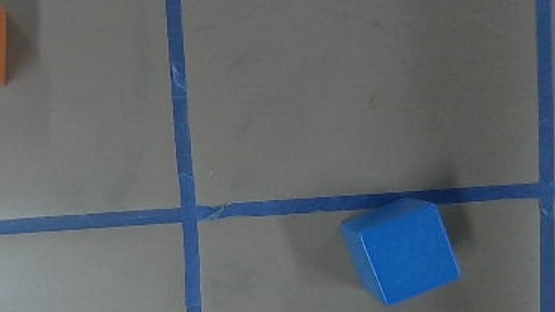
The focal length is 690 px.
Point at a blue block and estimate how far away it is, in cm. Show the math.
Pixel: (399, 244)
Opposite edges: (357, 266), (446, 233)
Apparent span = √((446 - 357)² + (266 - 233)²) = 95 px
Real span ≈ 5.7 cm
Depth = focal length × real span / apparent span = 690 × 5.7 / 95 = 41.4 cm
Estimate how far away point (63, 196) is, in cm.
45.8
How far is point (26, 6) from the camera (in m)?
0.445
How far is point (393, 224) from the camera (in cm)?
40.9
